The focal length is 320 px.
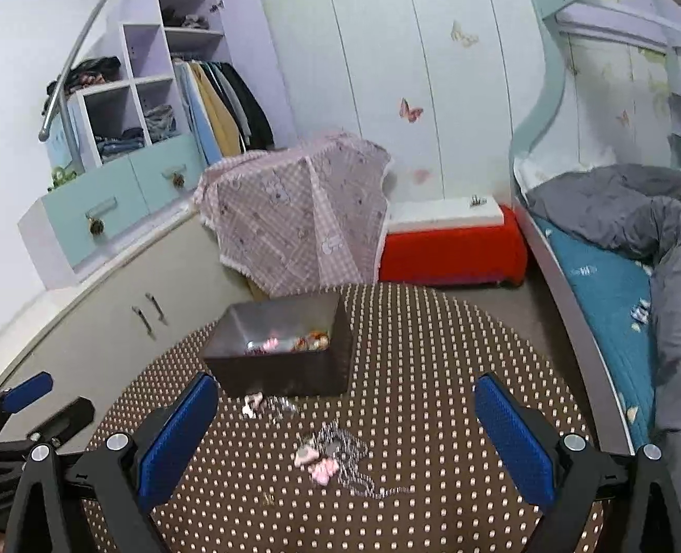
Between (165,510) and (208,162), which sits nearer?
(165,510)

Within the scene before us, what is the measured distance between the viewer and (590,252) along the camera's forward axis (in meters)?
0.82

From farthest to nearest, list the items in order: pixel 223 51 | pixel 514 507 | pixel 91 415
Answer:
pixel 223 51 > pixel 514 507 > pixel 91 415

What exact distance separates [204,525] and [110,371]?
72.3cm

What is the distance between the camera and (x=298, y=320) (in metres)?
0.37

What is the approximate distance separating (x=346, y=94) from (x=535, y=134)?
975 mm

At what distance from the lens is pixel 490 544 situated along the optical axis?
143 mm

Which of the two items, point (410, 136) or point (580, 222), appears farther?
point (410, 136)

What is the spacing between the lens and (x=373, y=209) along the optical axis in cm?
140.6

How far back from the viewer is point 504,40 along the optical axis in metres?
1.08

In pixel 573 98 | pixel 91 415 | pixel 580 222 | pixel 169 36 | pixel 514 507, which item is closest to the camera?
pixel 91 415

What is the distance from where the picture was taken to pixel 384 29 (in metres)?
1.22

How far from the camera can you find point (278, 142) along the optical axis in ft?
5.16

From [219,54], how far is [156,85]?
1.869 feet

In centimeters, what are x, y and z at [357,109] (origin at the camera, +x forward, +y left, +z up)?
(148.6, -8.4, 85.5)

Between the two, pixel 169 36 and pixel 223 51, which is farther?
pixel 223 51

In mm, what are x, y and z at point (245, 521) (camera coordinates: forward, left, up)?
(198, 79, -200)

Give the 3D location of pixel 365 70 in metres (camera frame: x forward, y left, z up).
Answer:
(1.363, -0.122, 1.029)

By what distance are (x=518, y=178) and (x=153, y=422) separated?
5.326 ft

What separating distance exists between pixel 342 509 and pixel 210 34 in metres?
1.87

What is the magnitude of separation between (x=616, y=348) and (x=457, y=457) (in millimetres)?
612

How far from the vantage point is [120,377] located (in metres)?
0.72

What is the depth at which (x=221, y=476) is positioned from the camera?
24.1 centimetres
